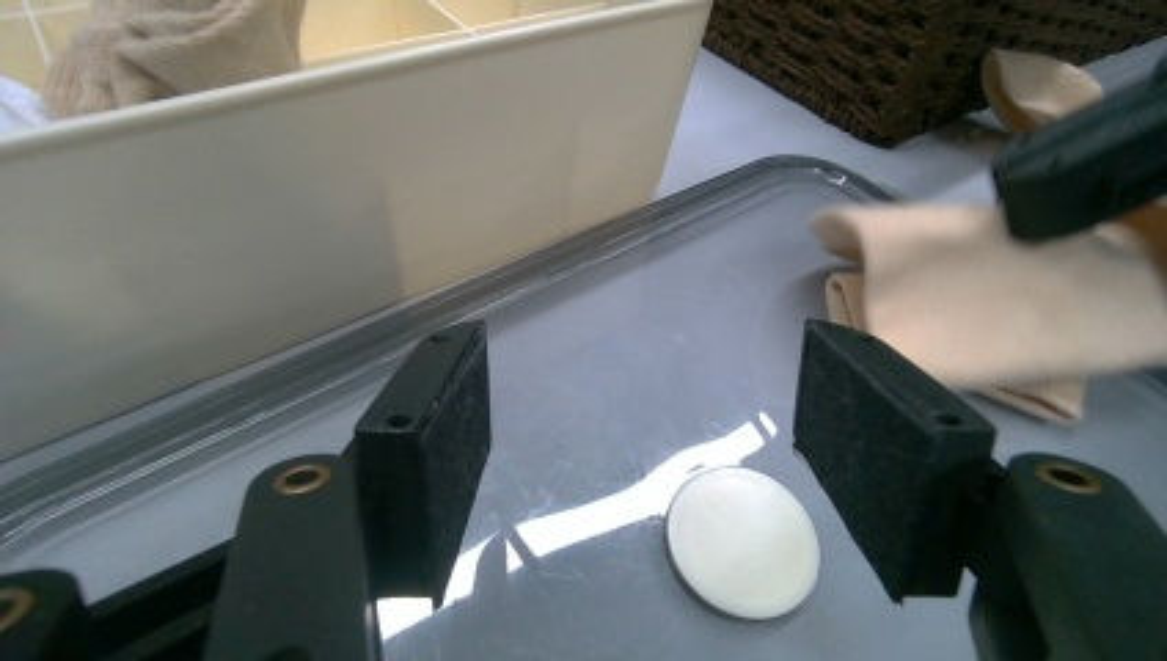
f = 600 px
Prompt: In this image, is the small white disc narrower than 14 millimetres? Answer in JSON.
Response: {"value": false}

Prompt: Camera distance of the beige cloth at (x=161, y=48)? Report lengths in millimeters. Answer in JSON.
Response: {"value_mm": 115}

Prompt: Depth reading at the small white disc? Report lengths in millimeters. Answer in JSON.
Response: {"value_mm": 137}

